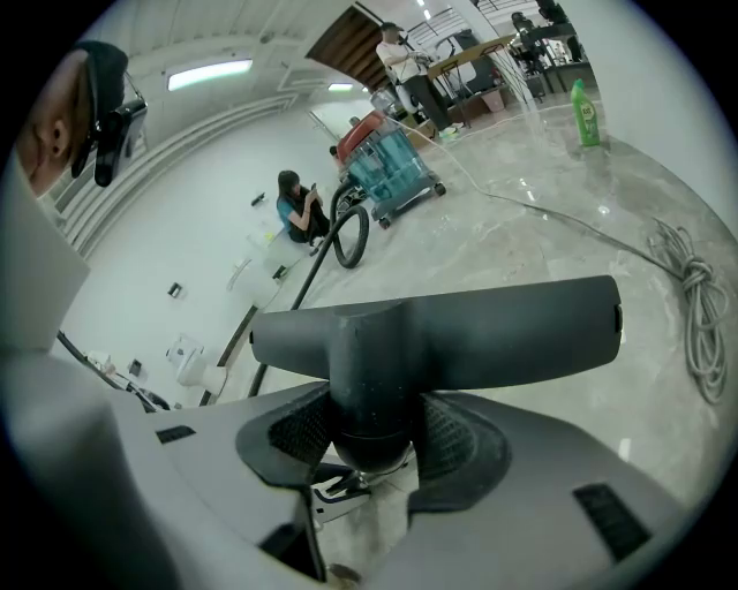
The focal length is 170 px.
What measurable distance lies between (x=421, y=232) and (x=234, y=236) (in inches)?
103.39

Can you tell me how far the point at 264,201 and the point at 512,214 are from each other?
312.7 cm

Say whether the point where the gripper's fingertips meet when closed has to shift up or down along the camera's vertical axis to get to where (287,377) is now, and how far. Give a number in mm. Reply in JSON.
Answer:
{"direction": "down", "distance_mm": 236}

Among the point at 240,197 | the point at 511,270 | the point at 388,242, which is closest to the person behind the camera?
the point at 511,270

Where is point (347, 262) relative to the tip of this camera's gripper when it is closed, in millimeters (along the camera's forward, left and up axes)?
(614, 104, 192)

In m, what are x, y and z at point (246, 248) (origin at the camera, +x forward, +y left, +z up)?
(2.107, 1.813, 0.664)

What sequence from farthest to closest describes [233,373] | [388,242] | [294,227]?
[294,227] > [233,373] > [388,242]

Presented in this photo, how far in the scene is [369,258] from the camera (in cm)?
67.9

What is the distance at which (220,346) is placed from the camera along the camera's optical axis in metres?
1.78

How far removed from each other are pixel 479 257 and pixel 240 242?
279.4 centimetres

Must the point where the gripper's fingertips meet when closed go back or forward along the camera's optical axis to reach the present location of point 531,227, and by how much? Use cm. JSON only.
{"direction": "forward", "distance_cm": 17.3}

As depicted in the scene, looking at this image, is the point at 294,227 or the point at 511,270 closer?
the point at 511,270

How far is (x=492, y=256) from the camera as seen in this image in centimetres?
31.2

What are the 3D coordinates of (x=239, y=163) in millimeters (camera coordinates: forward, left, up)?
(1950, 2138, 2099)

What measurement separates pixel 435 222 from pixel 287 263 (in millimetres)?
2141

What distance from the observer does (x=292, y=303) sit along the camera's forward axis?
1081mm

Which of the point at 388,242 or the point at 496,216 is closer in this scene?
the point at 496,216

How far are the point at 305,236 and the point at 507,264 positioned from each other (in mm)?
1786

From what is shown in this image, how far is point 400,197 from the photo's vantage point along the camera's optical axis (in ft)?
2.17

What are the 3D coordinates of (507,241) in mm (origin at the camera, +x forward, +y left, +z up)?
(304, -280, 113)

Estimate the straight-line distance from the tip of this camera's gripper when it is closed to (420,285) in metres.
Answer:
0.33

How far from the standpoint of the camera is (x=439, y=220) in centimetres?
51.8

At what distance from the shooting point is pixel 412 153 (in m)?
0.60

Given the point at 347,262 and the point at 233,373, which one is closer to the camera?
the point at 347,262

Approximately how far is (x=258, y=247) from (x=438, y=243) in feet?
7.68

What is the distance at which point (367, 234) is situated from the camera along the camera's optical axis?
0.63 metres

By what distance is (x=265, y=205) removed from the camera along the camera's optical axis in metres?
2.31
